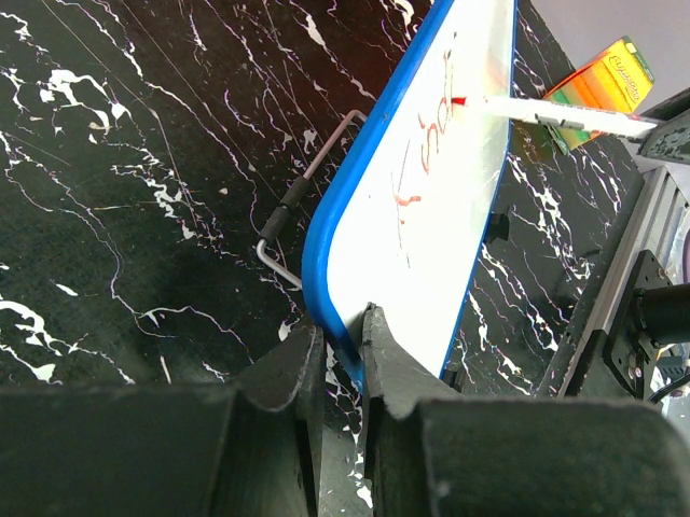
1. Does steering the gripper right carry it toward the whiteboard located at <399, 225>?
yes
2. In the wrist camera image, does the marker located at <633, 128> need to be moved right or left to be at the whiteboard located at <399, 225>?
left
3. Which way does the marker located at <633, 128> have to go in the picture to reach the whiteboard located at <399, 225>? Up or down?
down
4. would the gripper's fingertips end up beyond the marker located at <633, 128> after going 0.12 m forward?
yes
